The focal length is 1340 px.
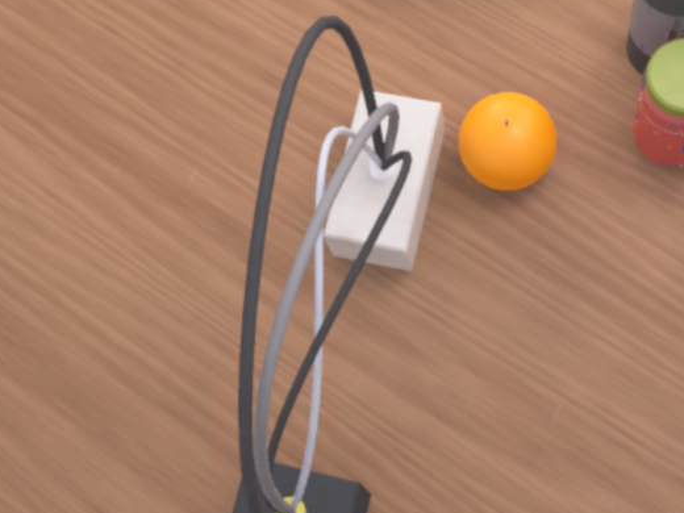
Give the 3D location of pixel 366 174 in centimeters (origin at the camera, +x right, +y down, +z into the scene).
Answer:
(1.8, -6.2, 101.6)

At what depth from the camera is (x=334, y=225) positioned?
3.305ft

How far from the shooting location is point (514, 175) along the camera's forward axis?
1006 mm

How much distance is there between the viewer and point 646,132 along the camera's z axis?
1.00 metres

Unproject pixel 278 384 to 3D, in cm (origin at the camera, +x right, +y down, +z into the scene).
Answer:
(-4.9, 9.9, 103.6)

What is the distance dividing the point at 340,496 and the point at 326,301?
178 millimetres

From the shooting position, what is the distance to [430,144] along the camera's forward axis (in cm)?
101.7

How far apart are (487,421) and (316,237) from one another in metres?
0.27

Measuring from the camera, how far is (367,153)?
98.3 centimetres

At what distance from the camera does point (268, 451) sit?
86.5 cm

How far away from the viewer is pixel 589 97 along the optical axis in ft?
3.51

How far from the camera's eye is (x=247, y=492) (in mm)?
802

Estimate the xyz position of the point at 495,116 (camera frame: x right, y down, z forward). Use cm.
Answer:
(11.5, -10.5, 100.3)

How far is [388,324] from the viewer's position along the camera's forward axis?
1.04 meters
